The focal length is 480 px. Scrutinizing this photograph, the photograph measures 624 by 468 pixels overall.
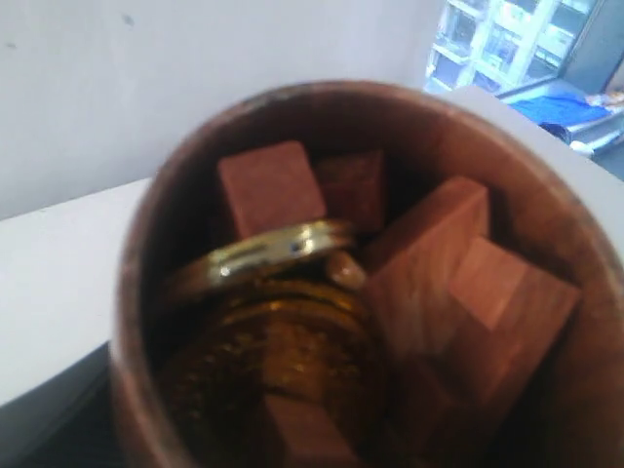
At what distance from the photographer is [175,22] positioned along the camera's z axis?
48.8 centimetres

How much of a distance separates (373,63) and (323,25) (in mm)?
119

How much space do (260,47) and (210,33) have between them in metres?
0.066

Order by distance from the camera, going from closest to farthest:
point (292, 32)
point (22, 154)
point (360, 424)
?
point (360, 424), point (22, 154), point (292, 32)

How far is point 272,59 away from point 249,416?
0.551 m

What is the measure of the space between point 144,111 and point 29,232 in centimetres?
17.1

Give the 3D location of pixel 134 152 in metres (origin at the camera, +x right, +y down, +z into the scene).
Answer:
(-0.206, -0.070, 0.562)

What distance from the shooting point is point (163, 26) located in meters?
0.484

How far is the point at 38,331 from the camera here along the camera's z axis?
40.6cm

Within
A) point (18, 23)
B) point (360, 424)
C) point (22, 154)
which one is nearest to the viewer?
point (360, 424)

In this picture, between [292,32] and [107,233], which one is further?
[292,32]

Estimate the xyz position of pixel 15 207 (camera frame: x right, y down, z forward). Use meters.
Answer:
(-0.318, -0.006, 0.523)

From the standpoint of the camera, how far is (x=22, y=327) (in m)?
0.408

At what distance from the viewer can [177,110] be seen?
1.825 feet

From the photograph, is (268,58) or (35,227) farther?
(268,58)

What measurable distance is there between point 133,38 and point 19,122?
5.39 inches

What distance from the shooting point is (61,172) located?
528 mm

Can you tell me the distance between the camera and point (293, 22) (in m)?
0.560

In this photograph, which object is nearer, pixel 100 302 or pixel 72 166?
pixel 100 302

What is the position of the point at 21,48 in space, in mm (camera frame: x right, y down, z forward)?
(-256, -146, 431)

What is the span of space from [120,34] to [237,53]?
12.8cm

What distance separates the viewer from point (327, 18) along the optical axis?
58.1 cm

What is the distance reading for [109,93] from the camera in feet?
1.638
